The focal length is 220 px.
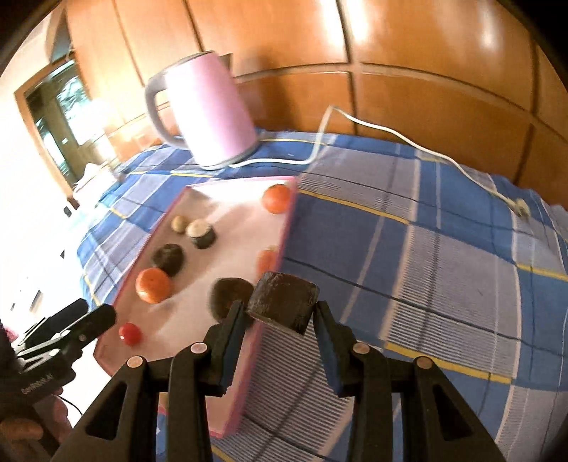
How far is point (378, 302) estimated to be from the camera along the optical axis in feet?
0.606

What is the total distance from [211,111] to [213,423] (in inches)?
17.28

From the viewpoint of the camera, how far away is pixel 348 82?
32.0cm

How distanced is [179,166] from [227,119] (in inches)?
8.56

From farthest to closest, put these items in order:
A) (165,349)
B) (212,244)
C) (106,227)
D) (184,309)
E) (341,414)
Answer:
1. (106,227)
2. (212,244)
3. (184,309)
4. (165,349)
5. (341,414)

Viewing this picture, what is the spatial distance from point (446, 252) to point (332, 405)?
0.657ft

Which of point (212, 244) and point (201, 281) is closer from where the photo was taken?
point (201, 281)

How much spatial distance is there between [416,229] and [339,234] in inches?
3.90

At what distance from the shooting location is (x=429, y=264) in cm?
19.5

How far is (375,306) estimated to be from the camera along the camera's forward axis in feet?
0.601

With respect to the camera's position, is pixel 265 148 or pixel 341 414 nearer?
pixel 341 414

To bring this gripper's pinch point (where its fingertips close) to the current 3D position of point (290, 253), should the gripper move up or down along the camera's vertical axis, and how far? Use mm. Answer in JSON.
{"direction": "up", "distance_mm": 30}

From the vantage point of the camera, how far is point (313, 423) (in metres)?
0.126

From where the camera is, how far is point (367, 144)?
355 millimetres

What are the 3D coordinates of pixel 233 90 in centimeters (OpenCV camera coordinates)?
(-8.5, -28.8, 31.9)

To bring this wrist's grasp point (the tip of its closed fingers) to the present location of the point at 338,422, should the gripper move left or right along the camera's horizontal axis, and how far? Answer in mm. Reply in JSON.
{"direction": "right", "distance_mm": 44}

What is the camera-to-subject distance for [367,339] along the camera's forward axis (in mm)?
166

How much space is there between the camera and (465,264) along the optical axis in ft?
0.594

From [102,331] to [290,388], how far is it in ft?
0.499

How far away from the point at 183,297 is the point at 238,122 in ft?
1.056

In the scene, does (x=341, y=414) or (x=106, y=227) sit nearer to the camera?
(x=341, y=414)

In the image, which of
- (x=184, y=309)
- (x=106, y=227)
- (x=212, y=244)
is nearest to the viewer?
(x=184, y=309)

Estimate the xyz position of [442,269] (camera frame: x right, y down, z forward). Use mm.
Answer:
(175, 23, 187)

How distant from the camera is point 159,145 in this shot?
73.9cm

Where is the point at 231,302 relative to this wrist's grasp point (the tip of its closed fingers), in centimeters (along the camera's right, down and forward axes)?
(-4.2, 1.0, 5.0)

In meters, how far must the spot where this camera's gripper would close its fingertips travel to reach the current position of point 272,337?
0.068

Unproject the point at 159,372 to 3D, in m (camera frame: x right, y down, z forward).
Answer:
(-0.046, 0.047, 0.065)
